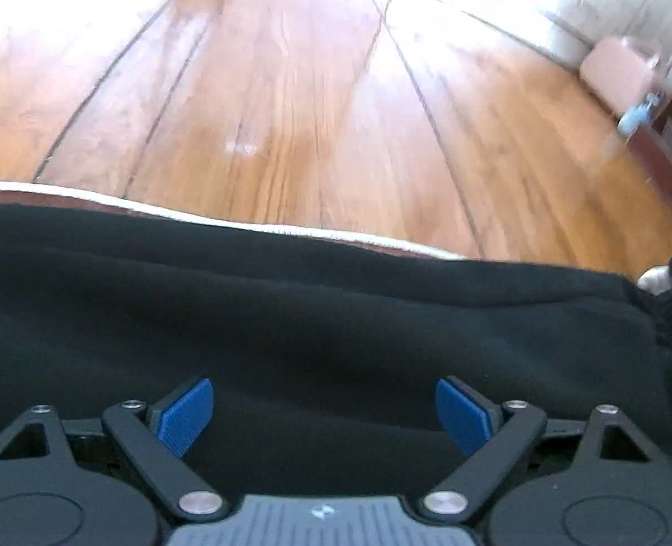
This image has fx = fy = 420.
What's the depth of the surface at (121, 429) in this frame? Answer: 3.2 inches.
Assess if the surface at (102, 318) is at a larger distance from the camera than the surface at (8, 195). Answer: nope
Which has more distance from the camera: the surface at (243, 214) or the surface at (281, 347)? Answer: the surface at (243, 214)
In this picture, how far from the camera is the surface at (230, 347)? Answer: That's 6.4 inches.
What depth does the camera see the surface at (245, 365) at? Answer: Its depth is about 6.4 inches.
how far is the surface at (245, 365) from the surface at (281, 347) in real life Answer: Approximately 0.6 inches.
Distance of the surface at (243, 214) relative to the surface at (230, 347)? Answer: Looks like 5.3 inches.
